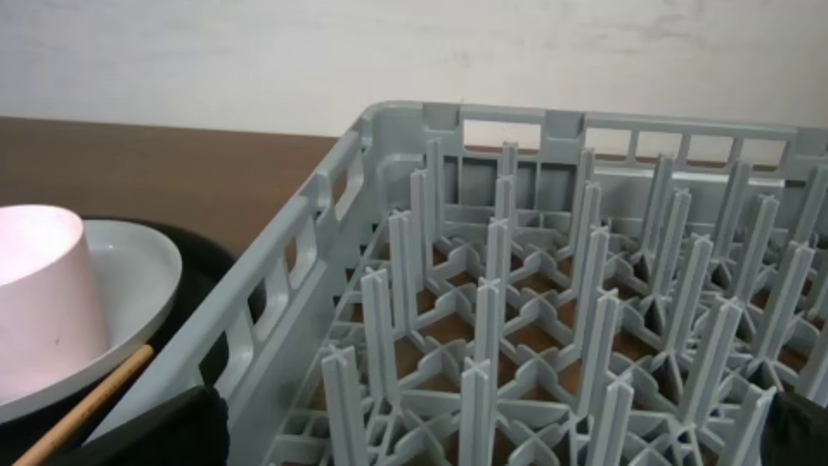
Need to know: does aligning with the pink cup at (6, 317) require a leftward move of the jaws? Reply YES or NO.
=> YES.
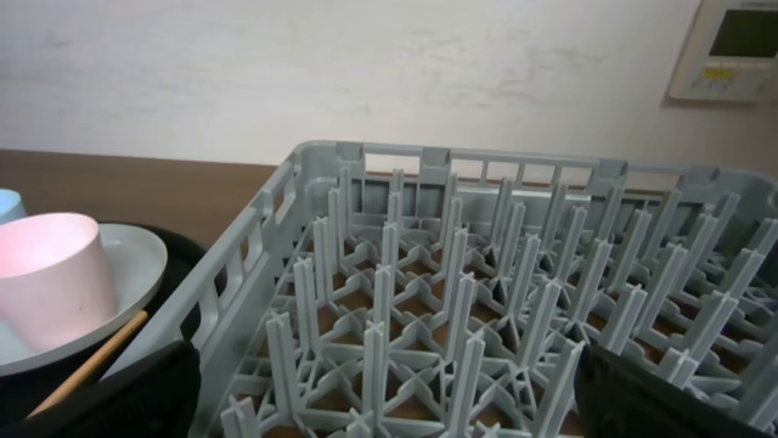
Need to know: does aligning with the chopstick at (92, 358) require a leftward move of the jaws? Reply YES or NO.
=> YES.
